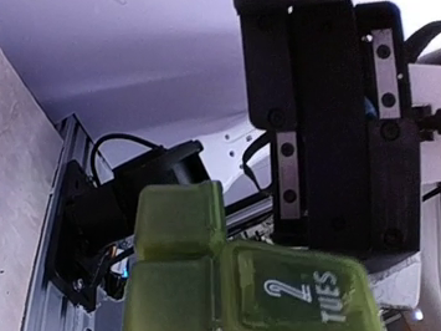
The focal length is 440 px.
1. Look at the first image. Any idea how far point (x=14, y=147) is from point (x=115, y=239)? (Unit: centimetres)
13.9
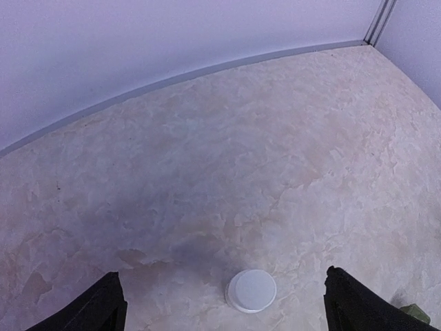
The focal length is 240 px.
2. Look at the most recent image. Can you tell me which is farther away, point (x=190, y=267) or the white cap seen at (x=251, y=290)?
point (x=190, y=267)
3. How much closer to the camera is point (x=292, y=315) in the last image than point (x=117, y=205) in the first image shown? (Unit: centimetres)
23.3
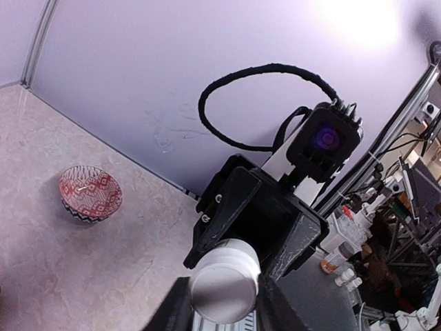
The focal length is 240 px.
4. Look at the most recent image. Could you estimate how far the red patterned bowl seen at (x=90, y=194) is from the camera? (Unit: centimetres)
41.3
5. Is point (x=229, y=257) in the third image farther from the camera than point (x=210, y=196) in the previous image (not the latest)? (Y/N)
N
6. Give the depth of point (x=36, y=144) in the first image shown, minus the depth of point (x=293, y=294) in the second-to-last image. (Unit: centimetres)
25.9
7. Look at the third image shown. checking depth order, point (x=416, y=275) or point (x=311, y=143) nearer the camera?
point (x=311, y=143)
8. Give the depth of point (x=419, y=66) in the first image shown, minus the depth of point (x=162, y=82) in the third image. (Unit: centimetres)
-41.0
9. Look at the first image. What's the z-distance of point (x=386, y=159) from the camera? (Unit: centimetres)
15.8
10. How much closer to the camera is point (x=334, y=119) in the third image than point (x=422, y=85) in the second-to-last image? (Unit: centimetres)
34.5
